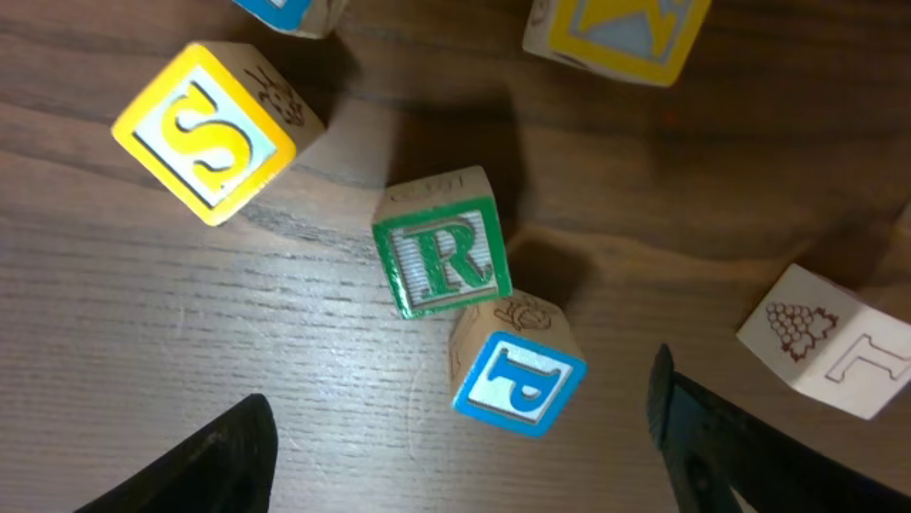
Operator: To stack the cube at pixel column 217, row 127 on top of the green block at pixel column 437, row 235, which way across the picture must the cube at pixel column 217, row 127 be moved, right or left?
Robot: Right
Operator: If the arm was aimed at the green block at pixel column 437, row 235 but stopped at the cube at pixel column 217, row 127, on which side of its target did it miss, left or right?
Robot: Left
